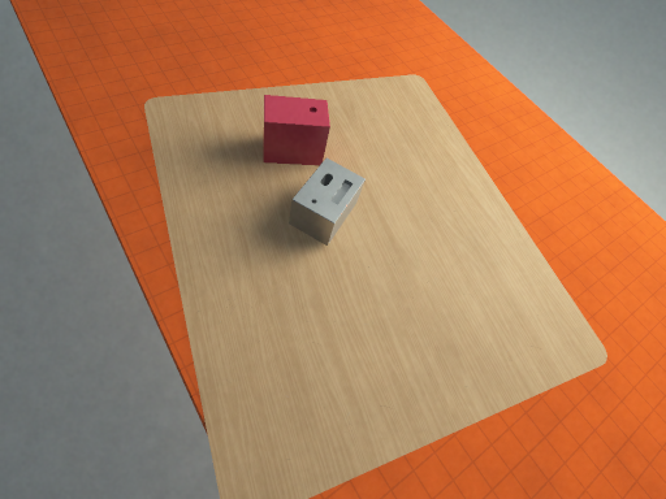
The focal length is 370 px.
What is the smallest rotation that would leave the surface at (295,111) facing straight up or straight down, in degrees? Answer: about 0°
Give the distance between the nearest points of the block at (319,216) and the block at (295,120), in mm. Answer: about 30 mm
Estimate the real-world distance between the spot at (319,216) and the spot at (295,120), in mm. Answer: about 120 mm
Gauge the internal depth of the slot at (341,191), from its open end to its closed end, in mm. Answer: about 6 mm
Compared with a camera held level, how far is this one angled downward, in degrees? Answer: about 59°
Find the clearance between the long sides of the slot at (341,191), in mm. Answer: about 10 mm
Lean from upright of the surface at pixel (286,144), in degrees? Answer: about 0°
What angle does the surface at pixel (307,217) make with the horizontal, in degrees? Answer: about 89°
